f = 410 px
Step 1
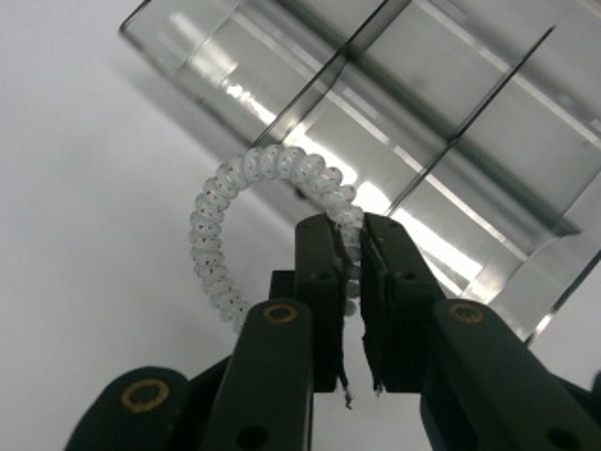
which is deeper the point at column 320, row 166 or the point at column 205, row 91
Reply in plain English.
Out of the point at column 320, row 166 and the point at column 205, row 91, the one further from the camera is the point at column 205, row 91.
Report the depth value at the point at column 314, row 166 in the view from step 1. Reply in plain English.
The point at column 314, row 166 in the view from step 1 appears at a camera distance of 10.7 cm.
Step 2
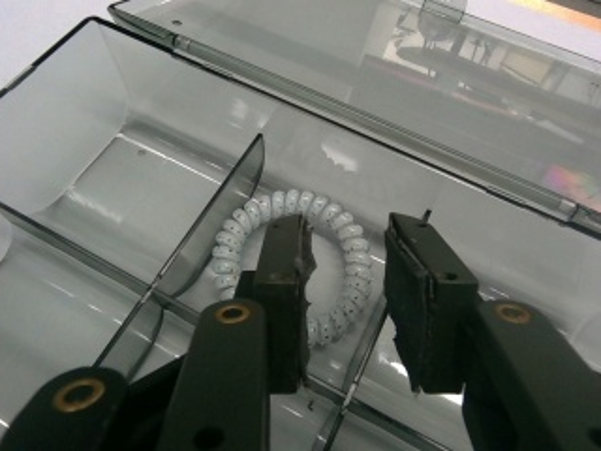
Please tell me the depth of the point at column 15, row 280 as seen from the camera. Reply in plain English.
Measured from the camera, the point at column 15, row 280 is 13.3 cm away.
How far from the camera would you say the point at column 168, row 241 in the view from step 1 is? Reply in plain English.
In camera coordinates, the point at column 168, row 241 in the view from step 1 has a depth of 18.8 cm.
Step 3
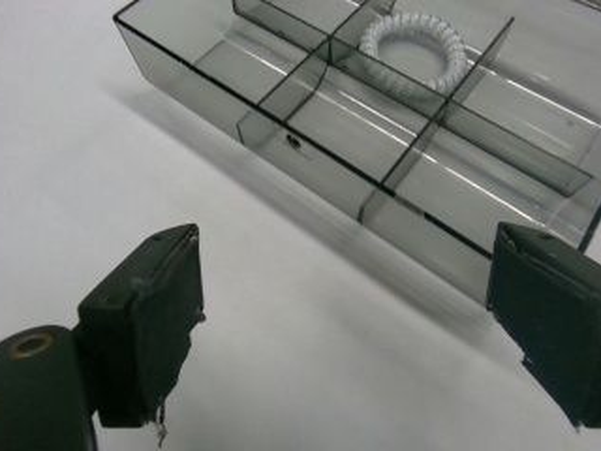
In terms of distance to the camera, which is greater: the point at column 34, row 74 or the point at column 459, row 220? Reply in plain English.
Of the point at column 34, row 74 and the point at column 459, row 220, the one sitting further away is the point at column 34, row 74.
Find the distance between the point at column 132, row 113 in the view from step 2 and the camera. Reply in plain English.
The estimated depth of the point at column 132, row 113 in the view from step 2 from the camera is 16.1 cm.
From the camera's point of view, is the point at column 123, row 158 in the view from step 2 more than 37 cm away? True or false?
False.
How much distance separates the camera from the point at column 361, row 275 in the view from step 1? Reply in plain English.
The range from the camera to the point at column 361, row 275 in the view from step 1 is 9.8 cm.
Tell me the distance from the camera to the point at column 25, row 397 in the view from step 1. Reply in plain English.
The point at column 25, row 397 in the view from step 1 appears at a camera distance of 18.6 cm.
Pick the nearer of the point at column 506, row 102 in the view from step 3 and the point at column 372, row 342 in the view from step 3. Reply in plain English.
Comparing how far the point at column 506, row 102 in the view from step 3 and the point at column 372, row 342 in the view from step 3 are from the camera, the nearer is the point at column 372, row 342 in the view from step 3.
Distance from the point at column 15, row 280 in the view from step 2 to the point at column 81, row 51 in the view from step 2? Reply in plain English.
As the crow flies, the point at column 81, row 51 in the view from step 2 to the point at column 15, row 280 in the view from step 2 is 7.6 cm.
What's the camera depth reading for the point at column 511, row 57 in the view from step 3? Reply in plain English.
The camera sees the point at column 511, row 57 in the view from step 3 at a depth of 19.4 cm.
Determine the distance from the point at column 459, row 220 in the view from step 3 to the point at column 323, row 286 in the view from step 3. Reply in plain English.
The distance separating the point at column 459, row 220 in the view from step 3 and the point at column 323, row 286 in the view from step 3 is roughly 6.1 cm.
